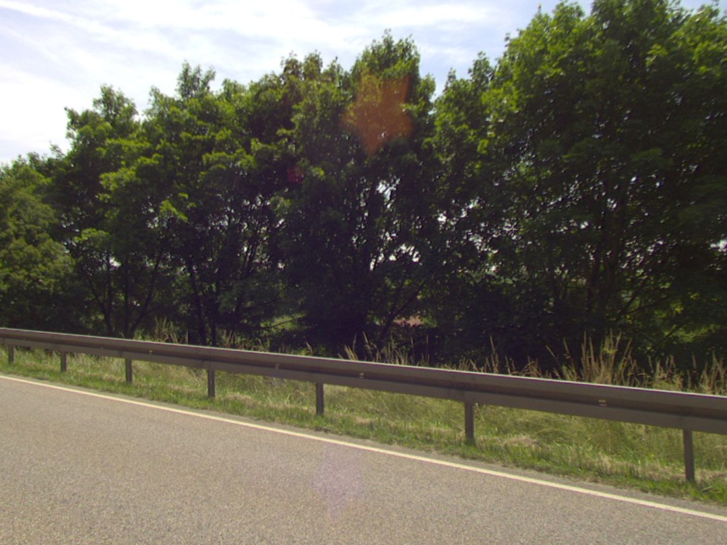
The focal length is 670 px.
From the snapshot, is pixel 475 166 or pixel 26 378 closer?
pixel 26 378

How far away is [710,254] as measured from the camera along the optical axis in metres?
15.9

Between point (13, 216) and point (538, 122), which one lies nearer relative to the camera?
point (538, 122)

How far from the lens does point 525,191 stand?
15.9 metres

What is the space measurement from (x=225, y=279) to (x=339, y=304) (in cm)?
751

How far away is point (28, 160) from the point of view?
90.5ft

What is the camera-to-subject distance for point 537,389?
17.9 m

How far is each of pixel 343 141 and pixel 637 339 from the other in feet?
29.7

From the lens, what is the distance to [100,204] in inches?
1058

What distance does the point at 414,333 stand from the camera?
2597cm

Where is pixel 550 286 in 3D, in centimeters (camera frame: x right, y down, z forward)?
(501, 37, 1914)

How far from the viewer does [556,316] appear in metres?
16.9

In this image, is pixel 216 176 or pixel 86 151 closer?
pixel 216 176

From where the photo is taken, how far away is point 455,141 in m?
17.7

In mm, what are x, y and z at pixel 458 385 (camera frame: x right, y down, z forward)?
(2268, 2681, 16899)

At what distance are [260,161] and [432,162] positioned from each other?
16.4 ft

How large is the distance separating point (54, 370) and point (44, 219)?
12111mm

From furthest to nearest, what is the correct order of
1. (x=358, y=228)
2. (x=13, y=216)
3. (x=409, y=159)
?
(x=13, y=216) > (x=358, y=228) > (x=409, y=159)

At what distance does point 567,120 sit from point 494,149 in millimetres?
3195

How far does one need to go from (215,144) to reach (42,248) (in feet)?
22.4

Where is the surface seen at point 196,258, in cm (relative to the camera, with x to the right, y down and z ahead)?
(-542, -45, 2125)

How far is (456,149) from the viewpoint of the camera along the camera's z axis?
58.7ft

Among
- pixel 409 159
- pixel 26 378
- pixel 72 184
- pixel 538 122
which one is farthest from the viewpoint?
pixel 72 184
